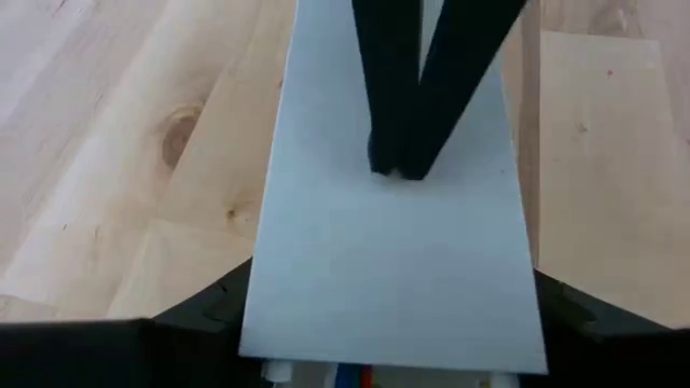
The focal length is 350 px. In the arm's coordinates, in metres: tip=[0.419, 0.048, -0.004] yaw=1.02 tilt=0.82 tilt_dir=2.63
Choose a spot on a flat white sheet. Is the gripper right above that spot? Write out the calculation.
Flat white sheet: pixel (394, 259)
Where the gripper would land: (380, 258)
Gap right in the image ≈ 0.001 m
Gap up in the image ≈ -0.012 m
Image right, in the arm's axes = (cos(yaw), sin(yaw)) = (cos(1.02), sin(1.02)) = (0.523, 0.852)
Image up, in the arm's axes = (-sin(yaw), cos(yaw)) = (-0.852, 0.523)
Move = gap right * image right + gap up * image up = 0.001 * (0.523, 0.852) + (-0.012) * (-0.852, 0.523) = (0.011, -0.005) m
Target = tip + move = (0.419, 0.048) + (0.011, -0.005) = (0.430, 0.043) m
Distance to move = sqrt(0.011^2 + (-0.005)^2) = 0.012 m
Lined up (within 0.02 m)? 0.012 < 0.02, so yes
